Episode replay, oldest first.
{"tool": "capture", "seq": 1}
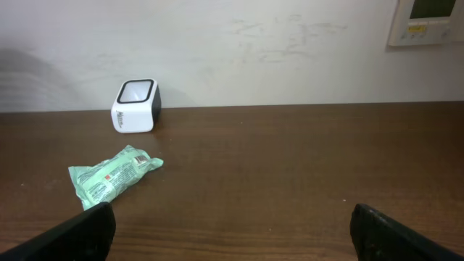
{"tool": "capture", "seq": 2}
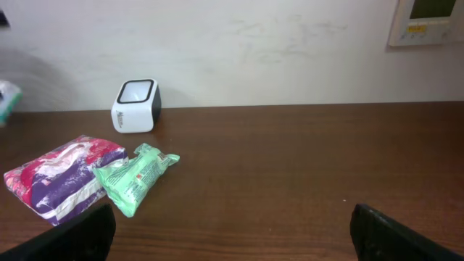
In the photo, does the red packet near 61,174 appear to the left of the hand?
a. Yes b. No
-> a. Yes
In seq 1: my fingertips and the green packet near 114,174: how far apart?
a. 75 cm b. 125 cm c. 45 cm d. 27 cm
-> d. 27 cm
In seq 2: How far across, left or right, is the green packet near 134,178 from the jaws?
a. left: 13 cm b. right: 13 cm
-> a. left: 13 cm
